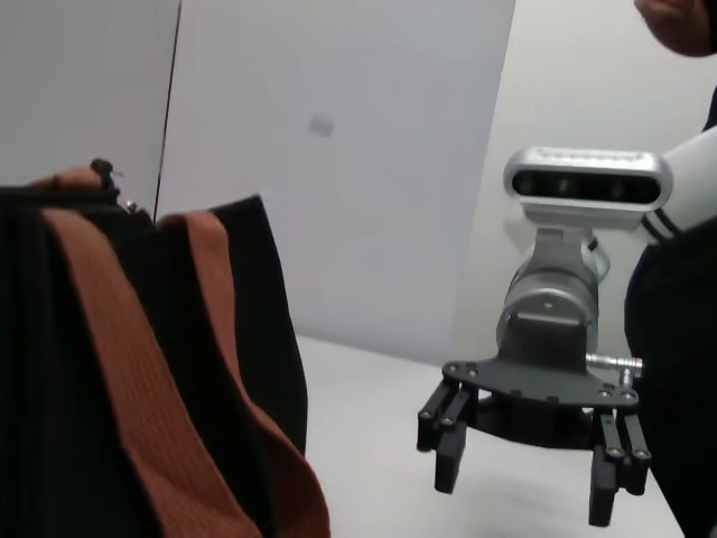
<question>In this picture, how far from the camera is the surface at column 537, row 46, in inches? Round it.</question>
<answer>It's roughly 69 in from the lens.</answer>
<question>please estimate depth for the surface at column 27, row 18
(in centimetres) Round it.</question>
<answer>About 61 cm from the camera.</answer>
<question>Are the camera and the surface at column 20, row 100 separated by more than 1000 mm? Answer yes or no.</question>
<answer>no</answer>
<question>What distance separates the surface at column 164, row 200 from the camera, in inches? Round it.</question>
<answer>36 in.</answer>
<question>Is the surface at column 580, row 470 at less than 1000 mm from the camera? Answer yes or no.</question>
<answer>yes</answer>
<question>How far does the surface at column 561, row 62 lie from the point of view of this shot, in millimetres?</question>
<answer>Looks like 1759 mm.</answer>
